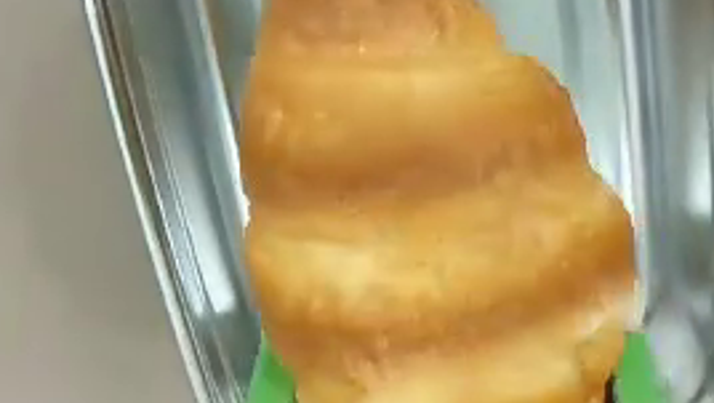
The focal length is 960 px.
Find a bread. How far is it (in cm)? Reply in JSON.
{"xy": [438, 244], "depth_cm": 11.3}
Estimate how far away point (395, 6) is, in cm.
11.6
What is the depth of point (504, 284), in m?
0.11
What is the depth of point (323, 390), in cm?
11.6
